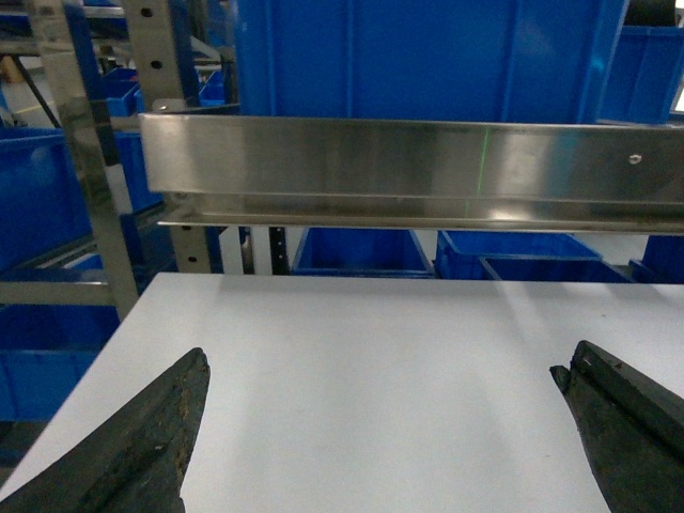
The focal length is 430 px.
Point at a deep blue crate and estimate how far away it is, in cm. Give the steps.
Location: (521, 61)
Edge pixels: (237, 61), (610, 61)
Size in the image = 610 - 237 = 373 px
Actual size ~ 32.3 cm
Depth = focal length * actual size / size in the image = 430 * 32.3 / 373 = 37.2 cm
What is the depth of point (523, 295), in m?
0.478
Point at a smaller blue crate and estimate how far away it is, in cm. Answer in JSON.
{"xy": [575, 267], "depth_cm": 112.9}
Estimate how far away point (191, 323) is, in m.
0.423
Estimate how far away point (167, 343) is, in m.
0.396
